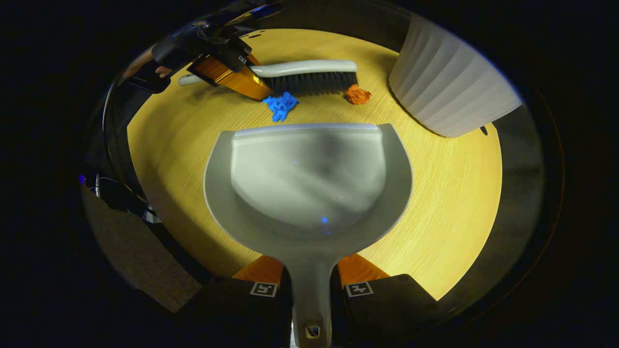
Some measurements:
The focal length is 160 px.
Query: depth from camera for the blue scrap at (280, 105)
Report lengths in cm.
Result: 19.8 cm
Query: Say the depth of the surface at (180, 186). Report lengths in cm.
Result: 18.7 cm
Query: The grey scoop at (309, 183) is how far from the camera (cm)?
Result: 16.6 cm
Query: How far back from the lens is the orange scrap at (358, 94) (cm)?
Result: 19.1 cm
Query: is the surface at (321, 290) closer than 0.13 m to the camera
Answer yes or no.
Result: yes
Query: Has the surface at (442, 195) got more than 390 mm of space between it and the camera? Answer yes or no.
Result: no
